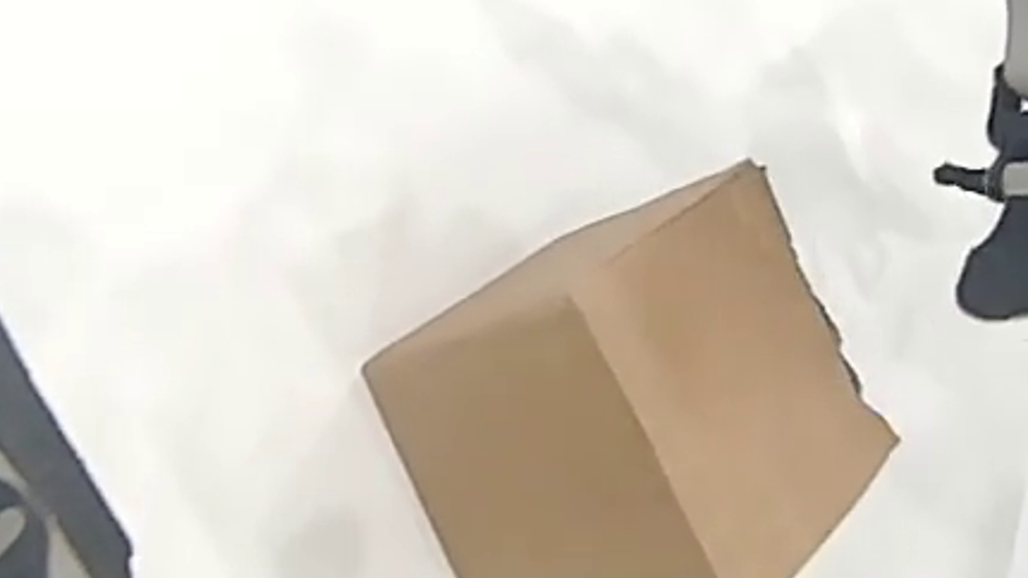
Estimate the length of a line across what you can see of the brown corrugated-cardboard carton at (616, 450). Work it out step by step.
Physical size ≈ 10.8 cm
Endpoints: (440, 538), (838, 340)
Apparent size = √((838 − 440)² + (538 − 340)²) = 445 px
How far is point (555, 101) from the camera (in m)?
0.36
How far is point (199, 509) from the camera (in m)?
0.24
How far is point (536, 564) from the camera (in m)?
0.26
